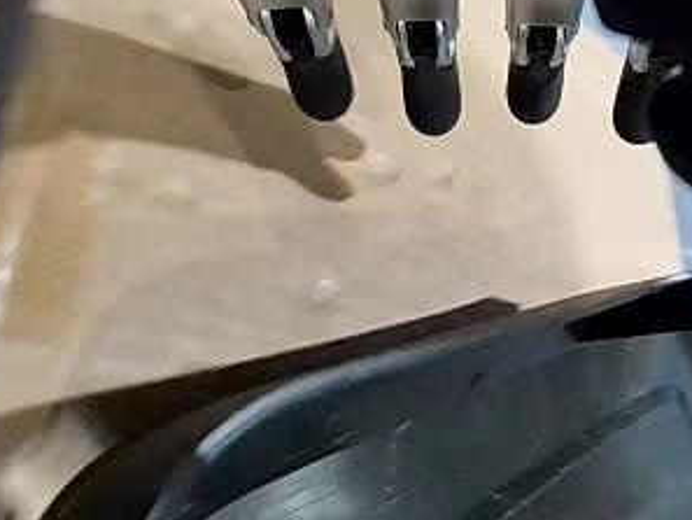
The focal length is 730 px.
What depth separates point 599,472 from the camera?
188 millimetres

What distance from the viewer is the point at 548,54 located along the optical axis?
0.514 feet

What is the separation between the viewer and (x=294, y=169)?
0.689 ft

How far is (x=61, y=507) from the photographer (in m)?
0.13

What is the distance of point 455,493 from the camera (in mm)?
155

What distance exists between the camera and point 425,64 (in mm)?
166

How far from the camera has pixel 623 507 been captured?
19.0cm

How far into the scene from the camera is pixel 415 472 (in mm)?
149

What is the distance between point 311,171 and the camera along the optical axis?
214 millimetres
